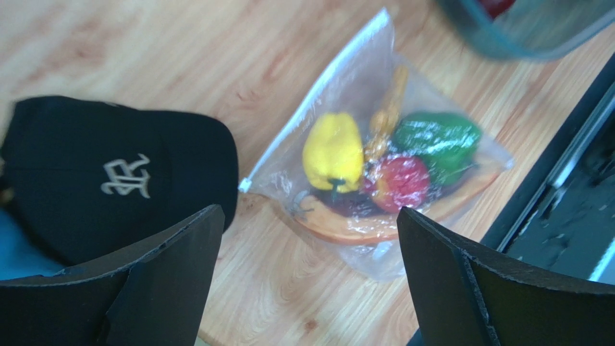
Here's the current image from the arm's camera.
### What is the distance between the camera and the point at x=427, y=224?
approximately 11.8 centimetres

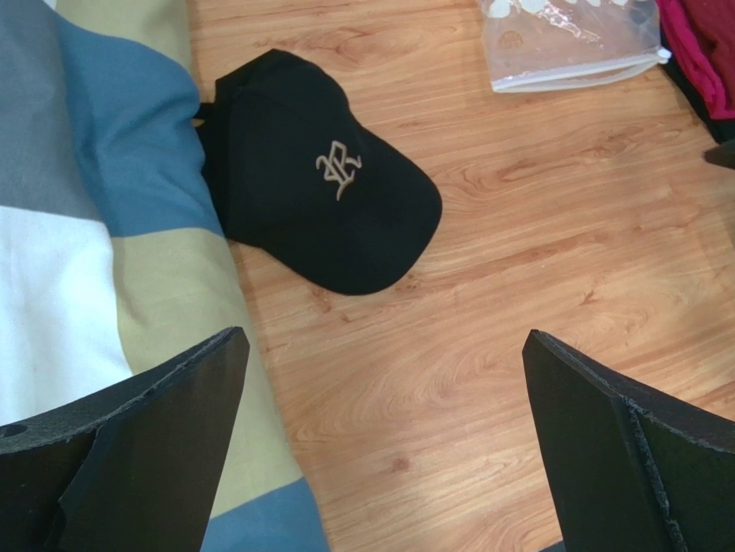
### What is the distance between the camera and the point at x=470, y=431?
approximately 46.6 centimetres

